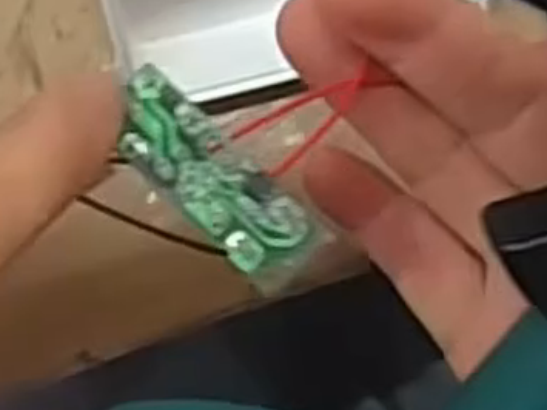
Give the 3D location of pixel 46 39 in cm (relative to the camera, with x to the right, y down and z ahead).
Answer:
(-6.0, -4.4, 30.0)

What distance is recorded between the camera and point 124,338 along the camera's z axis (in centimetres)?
29.3

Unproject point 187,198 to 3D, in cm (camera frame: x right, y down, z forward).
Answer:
(-1.5, -0.1, 20.2)

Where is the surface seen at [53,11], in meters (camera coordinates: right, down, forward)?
(-0.059, -0.052, 0.301)

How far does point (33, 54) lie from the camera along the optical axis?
0.981 feet

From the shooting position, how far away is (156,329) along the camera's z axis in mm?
294

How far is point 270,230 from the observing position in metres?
0.20

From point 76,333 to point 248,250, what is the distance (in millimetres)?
103

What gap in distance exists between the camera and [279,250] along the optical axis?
20.2 centimetres

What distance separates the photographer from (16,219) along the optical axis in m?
0.17

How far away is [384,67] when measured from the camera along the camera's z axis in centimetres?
21.2

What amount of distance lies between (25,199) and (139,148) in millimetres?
31

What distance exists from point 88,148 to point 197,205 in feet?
0.08

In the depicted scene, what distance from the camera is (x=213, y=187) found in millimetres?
202

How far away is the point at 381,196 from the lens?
231 millimetres

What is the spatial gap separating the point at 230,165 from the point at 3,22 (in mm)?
123
